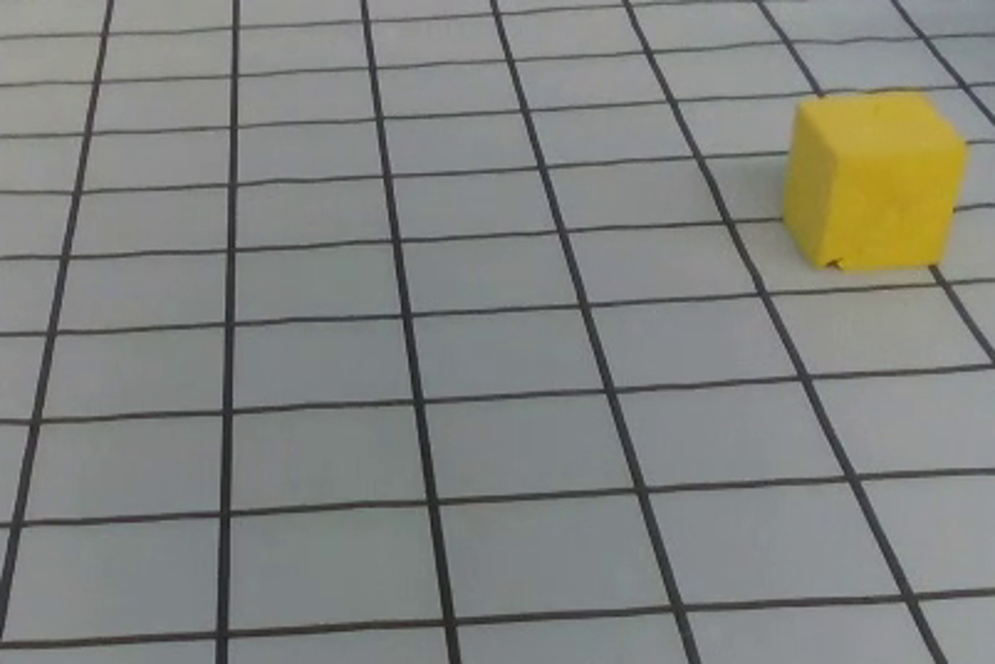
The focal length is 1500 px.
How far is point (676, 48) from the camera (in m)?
0.585
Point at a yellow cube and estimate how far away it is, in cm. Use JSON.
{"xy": [879, 179], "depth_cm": 43.4}
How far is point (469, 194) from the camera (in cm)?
49.9
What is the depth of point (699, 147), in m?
0.520
